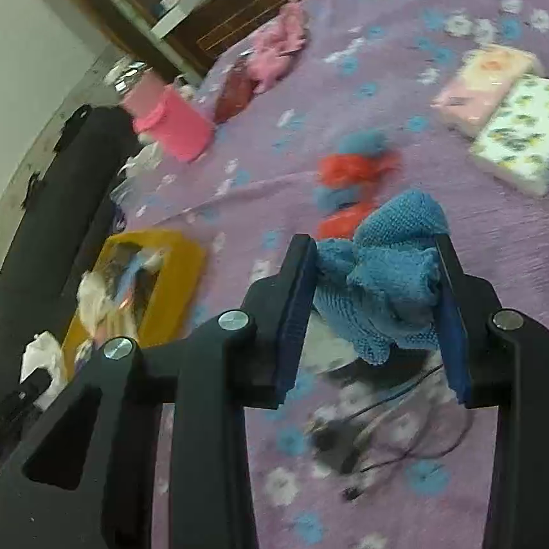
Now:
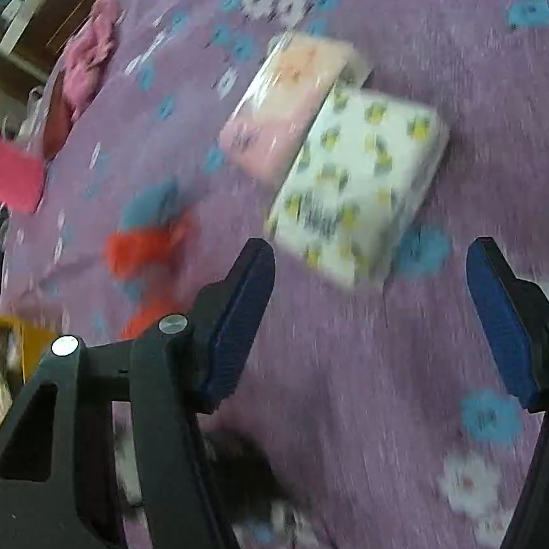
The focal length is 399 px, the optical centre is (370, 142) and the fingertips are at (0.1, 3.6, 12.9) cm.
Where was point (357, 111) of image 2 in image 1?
[540, 86]
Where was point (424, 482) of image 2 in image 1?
out of view
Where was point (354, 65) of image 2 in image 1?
[535, 66]
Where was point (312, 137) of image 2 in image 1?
[508, 100]
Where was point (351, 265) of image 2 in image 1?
[534, 166]
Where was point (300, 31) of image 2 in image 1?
[495, 45]
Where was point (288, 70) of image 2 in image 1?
[491, 63]
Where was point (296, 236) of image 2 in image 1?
[494, 152]
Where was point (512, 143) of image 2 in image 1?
out of view
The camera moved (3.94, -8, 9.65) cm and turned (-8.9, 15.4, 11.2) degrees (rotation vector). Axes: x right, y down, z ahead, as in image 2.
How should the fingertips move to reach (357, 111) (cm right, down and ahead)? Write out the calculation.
Match in image 1: (540, 86)
Lens distortion: too large to triangulate
Depth ≈ 16.9 cm
Right of the camera = (x - centre x) × depth / focal length = (357 - 370) × 16.9 / 399 = -0.6 cm
Down from the camera = (y - centre y) × depth / focal length = (111 - 142) × 16.9 / 399 = -1.3 cm
From the fingertips = (right, down, depth) - fingertips = (-0.6, -1.3, 16.9) - (0.1, 3.6, 12.9) = (-0.7, -4.9, 4.0) cm
If I closed now, would that point be between the fingertips? no
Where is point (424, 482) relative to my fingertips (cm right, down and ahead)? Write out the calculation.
Match in image 1: out of view, so can't triangulate
Depth ≈ 11.1 cm
Right of the camera ≈ 2.1 cm
Down from the camera ≈ 13.2 cm
From the fingertips = (right, down, depth) - fingertips = (2.1, 13.2, 11.1) - (0.1, 3.6, 12.9) = (2.0, 9.6, -1.8) cm
If I closed now, would that point be between the fingertips? no
